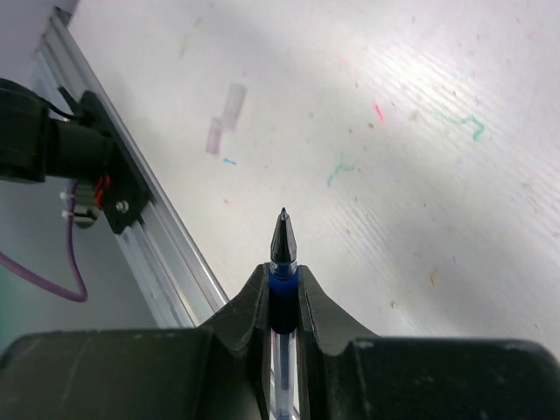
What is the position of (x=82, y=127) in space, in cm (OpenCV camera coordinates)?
(-22.4, -9.7, 37.4)

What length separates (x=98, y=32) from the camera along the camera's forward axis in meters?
0.46

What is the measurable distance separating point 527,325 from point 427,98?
14.6cm

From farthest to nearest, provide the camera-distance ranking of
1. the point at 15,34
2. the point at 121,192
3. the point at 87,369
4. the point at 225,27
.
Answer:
1. the point at 15,34
2. the point at 121,192
3. the point at 225,27
4. the point at 87,369

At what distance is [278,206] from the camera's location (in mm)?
281

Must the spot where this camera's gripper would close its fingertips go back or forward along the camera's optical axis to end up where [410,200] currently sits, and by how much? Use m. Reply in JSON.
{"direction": "forward", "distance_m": 0.075}

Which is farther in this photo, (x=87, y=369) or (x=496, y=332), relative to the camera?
(x=496, y=332)

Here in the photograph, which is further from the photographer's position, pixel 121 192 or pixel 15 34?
pixel 15 34

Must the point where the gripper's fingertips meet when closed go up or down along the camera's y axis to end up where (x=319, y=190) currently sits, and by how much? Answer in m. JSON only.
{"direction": "up", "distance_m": 0.037}

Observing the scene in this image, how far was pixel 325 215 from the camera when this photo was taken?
258 millimetres

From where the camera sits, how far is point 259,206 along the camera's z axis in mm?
292

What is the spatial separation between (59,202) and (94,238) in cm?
11.5

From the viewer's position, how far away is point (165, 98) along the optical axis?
37.0cm

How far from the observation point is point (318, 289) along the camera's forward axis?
0.366 ft

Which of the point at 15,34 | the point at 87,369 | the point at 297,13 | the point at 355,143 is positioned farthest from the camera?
the point at 15,34

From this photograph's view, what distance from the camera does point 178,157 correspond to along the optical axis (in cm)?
35.3

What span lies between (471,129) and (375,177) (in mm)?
64

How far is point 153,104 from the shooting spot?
38.1 cm

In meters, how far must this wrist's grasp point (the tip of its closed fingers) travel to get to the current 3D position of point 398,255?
0.11

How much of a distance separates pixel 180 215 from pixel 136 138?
0.402 feet

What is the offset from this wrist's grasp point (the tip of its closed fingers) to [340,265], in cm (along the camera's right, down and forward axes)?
(4.0, 1.8, 9.9)

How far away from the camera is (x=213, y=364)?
0.119ft

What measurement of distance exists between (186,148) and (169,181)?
4.1 centimetres

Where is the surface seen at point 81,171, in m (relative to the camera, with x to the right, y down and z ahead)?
(-0.226, -0.048, 0.375)

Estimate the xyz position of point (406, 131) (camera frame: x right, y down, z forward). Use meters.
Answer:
(0.079, -0.056, 0.228)

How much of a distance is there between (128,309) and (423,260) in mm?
320
